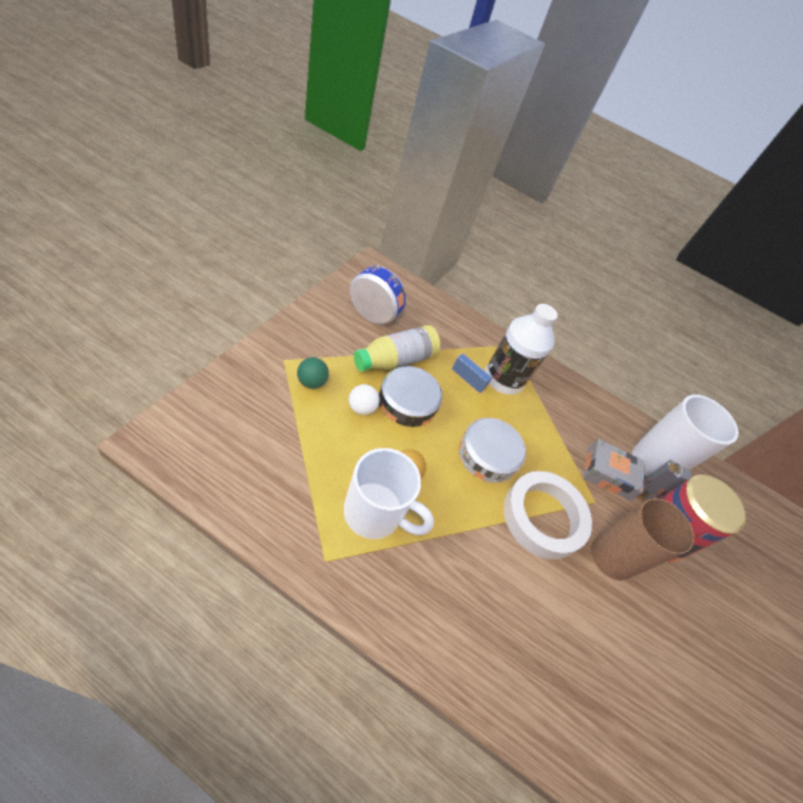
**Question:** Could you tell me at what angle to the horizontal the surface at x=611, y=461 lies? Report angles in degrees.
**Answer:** 0

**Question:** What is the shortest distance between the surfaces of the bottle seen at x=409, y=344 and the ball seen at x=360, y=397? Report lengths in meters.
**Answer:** 0.030

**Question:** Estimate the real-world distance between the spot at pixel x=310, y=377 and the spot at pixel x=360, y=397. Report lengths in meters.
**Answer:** 0.070

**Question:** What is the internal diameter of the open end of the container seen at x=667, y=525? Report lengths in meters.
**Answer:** 0.062

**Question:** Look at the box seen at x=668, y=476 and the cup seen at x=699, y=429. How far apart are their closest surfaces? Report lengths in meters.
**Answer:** 0.015

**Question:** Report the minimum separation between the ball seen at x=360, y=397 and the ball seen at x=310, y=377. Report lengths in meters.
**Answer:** 0.037

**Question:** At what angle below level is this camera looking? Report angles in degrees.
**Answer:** 51

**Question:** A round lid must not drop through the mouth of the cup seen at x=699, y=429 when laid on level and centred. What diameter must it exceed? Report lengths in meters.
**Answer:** 0.071

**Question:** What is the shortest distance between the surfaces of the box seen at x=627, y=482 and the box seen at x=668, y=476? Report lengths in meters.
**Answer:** 0.007

